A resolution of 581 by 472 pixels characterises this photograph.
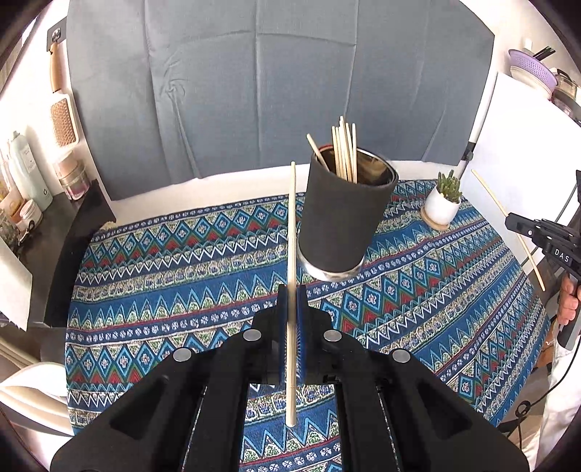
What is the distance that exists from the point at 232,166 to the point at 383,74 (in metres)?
0.42

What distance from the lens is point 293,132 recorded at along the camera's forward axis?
0.45 metres

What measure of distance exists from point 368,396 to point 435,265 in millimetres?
386

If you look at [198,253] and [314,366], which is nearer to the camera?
[314,366]

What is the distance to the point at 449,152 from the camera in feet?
2.04

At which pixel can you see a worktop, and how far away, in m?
(174, 286), 0.293 m

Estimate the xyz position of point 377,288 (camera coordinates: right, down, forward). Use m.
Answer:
(0.133, 0.078, 0.315)

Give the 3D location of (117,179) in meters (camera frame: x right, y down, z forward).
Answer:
(-0.393, -0.131, 0.387)

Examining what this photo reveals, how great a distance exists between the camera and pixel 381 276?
32.9cm

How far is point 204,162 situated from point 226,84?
0.18 meters

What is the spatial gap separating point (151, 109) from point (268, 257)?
1.181 feet

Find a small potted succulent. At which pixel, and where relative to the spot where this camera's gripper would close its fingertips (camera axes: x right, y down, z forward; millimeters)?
(442, 203), offset (320, -105, 253)

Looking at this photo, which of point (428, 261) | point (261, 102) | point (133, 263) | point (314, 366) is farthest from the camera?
point (261, 102)

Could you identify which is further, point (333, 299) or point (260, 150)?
point (260, 150)

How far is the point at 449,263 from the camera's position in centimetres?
35.9

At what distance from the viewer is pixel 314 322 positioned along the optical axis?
0.08 m

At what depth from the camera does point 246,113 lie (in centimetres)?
39.1

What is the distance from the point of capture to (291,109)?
41.0 centimetres

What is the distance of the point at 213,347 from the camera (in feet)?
0.80

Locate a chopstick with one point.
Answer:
[291,232]

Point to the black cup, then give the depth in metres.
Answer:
[345, 217], 0.243 metres
